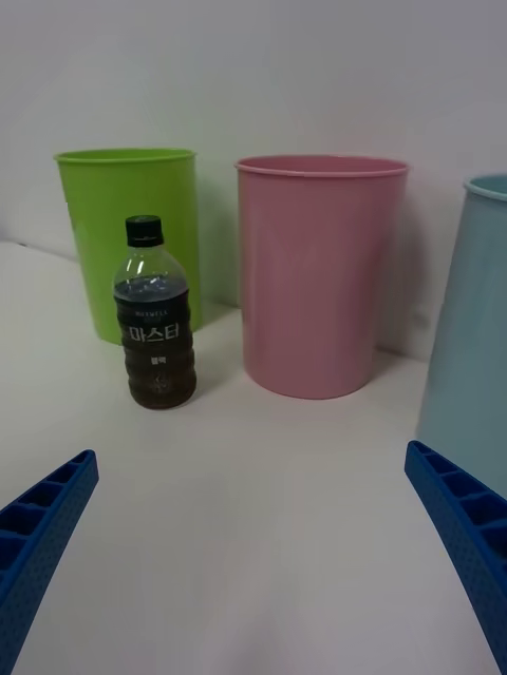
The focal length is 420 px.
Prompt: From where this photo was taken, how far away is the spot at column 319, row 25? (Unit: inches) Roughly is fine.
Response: The spot at column 319, row 25 lies at roughly 16 inches from the camera.

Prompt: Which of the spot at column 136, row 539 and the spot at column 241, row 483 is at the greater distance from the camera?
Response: From the camera's viewpoint, the farther of the spot at column 136, row 539 and the spot at column 241, row 483 is the spot at column 241, row 483.

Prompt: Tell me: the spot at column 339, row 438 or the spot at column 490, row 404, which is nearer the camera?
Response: Weighing the spot at column 339, row 438 against the spot at column 490, row 404 for camera distance, the nearer is the spot at column 490, row 404.

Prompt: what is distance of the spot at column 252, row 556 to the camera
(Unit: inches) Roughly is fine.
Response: Measured from the camera, the spot at column 252, row 556 is 11 inches away.

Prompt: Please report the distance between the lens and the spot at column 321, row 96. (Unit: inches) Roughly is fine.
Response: As far as I can tell, the spot at column 321, row 96 is 17 inches from the camera.

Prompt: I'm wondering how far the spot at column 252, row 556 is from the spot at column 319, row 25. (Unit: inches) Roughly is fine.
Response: Measured in 3D, the distance from the spot at column 319, row 25 to the spot at column 252, row 556 is 19 inches.

